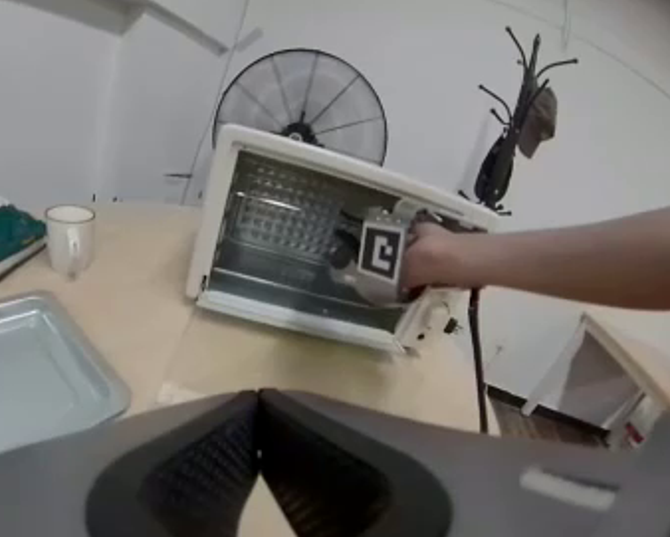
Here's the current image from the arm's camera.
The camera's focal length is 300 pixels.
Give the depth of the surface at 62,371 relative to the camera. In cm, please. Looks like 21.3 centimeters.
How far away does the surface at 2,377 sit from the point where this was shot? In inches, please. It's 6.5 inches away.
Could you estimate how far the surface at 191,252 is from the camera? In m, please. 0.564 meters from the camera.
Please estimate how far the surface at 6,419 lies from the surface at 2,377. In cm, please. 5.3 centimeters or so.
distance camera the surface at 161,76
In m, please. The camera is 1.082 meters from the surface at 161,76.
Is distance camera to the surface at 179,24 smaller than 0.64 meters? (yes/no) no
